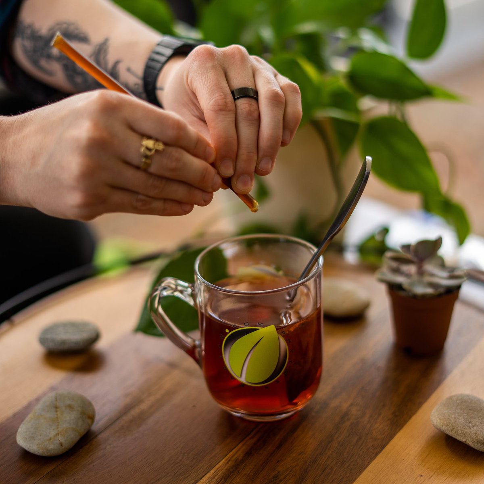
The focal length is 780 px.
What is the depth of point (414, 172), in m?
0.674
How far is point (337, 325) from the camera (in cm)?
63.2
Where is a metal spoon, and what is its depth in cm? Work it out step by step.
Position in the image: (341, 214)
Endpoints: (300, 280), (370, 157)
Size in pixels = sqrt((370 - 300)^2 + (280 - 157)^2) = 142 px
Real size ≈ 9.1 cm
Distance from the camera = focal length * real size / size in pixels = 780 * 9.1 / 142 = 50.0 cm
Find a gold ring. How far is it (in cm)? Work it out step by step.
Position in the image: (149, 151)
Endpoints: (142, 169), (154, 138)
Size in pixels = sqrt((154 - 142)^2 + (169 - 138)^2) = 33 px
Real size ≈ 1.9 cm
Distance from the camera = focal length * real size / size in pixels = 780 * 1.9 / 33 = 44.9 cm
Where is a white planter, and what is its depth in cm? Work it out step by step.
Position in the image: (296, 186)
Endpoints: (233, 230), (352, 155)
Size in pixels = sqrt((352 - 233)^2 + (230 - 155)^2) = 141 px
Real size ≈ 13.5 cm
Distance from the camera = focal length * real size / size in pixels = 780 * 13.5 / 141 = 74.7 cm
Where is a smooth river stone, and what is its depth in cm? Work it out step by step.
Position in the image: (55, 423)
Endpoints: (21, 446), (88, 401)
Size in pixels = sqrt((88 - 21)^2 + (446 - 401)^2) = 81 px
Real size ≈ 5.4 cm
Distance from the camera = focal length * real size / size in pixels = 780 * 5.4 / 81 = 52.0 cm
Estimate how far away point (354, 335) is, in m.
0.617
